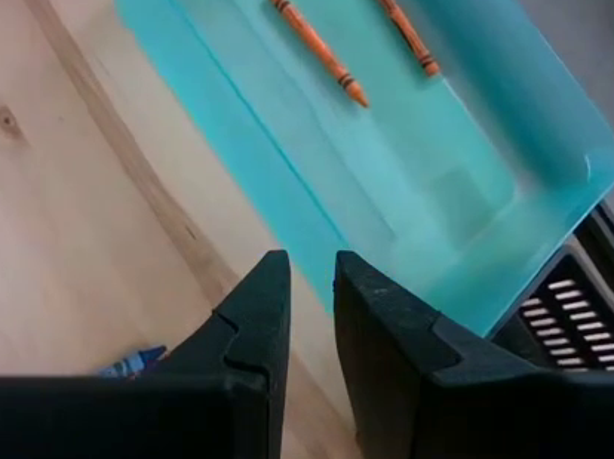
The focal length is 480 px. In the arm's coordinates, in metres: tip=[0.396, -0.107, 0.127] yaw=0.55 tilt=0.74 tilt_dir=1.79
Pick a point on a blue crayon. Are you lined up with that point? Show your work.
Blue crayon: at (131, 363)
Where the gripper would land if lowered straight down: (215, 321)
Gap right in the image ~ -0.038 m
Gap up in the image ~ -0.019 m
Image right, in the arm's axes = (cos(yaw), sin(yaw)) = (cos(0.55), sin(0.55)) = (0.853, 0.523)
Image up, in the arm's axes = (-sin(yaw), cos(yaw)) = (-0.523, 0.853)
Move = gap right * image right + gap up * image up = -0.038 * (0.853, 0.523) + (-0.019) * (-0.523, 0.853) = (-0.022, -0.036) m
New position = tip + move = (0.396, -0.107) + (-0.022, -0.036) = (0.374, -0.143) m
Distance to move = sqrt((-0.022)**2 + (-0.036)**2) = 0.042 m
Lined up (within 0.02 m)? 0.042 >= 0.02, so no
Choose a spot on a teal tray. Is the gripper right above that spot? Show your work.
Teal tray: at (447, 182)
Where the gripper would land if lowered straight down: (215, 321)
Gap right in the image ~ 0.144 m
Gap up in the image ~ 0.089 m
Image right, in the arm's axes = (cos(yaw), sin(yaw)) = (cos(0.55), sin(0.55)) = (0.853, 0.523)
Image up, in the arm's axes = (-sin(yaw), cos(yaw)) = (-0.523, 0.853)
Move = gap right * image right + gap up * image up = 0.144 * (0.853, 0.523) + 0.089 * (-0.523, 0.853) = (0.076, 0.151) m
New position = tip + move = (0.396, -0.107) + (0.076, 0.151) = (0.472, 0.044) m
Distance to move = sqrt(0.076**2 + 0.151**2) = 0.169 m
Lined up (within 0.02 m)? 0.169 >= 0.02, so no
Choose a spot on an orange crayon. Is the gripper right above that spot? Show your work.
Orange crayon: at (304, 30)
Where the gripper would land if lowered straight down: (215, 321)
Gap right in the image ~ 0.045 m
Gap up in the image ~ 0.171 m
Image right, in the arm's axes = (cos(yaw), sin(yaw)) = (cos(0.55), sin(0.55)) = (0.853, 0.523)
Image up, in the arm's axes = (-sin(yaw), cos(yaw)) = (-0.523, 0.853)
Move = gap right * image right + gap up * image up = 0.045 * (0.853, 0.523) + 0.171 * (-0.523, 0.853) = (-0.051, 0.169) m
New position = tip + move = (0.396, -0.107) + (-0.051, 0.169) = (0.345, 0.062) m
Distance to move = sqrt((-0.051)**2 + 0.169**2) = 0.177 m
Lined up (within 0.02 m)? 0.177 >= 0.02, so no
